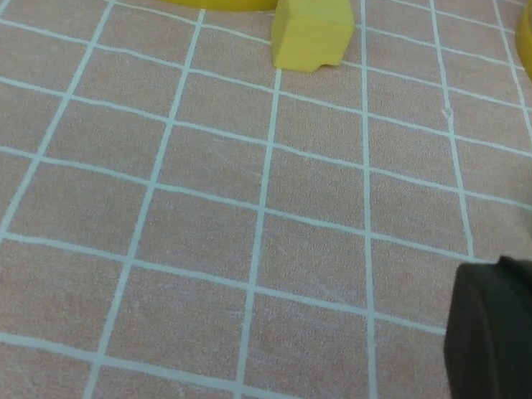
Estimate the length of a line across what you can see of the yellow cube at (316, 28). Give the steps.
Physical span ≈ 4.2 cm
Endpoints: (273, 21), (352, 35)
Apparent span = √((352 − 273)² + (35 − 21)²) = 80 px
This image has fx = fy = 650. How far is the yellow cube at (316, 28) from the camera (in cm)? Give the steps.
Distance from the camera = focal length × physical span / apparent span = 650 × 4.2 / 80 = 34.1 cm
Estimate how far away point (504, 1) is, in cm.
45.4
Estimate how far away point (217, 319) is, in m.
0.236
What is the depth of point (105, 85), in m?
0.305
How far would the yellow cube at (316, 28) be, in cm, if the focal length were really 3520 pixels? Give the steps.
Distance from the camera = focal length × physical span / apparent span = 3520 × 4.2 / 80 = 184.8 cm
